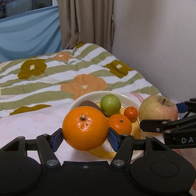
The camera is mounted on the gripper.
From where the picture was taken, the large orange at (85, 128) is about 0.125 metres away.
For the large orange at (85, 128), the width is 0.058 metres.
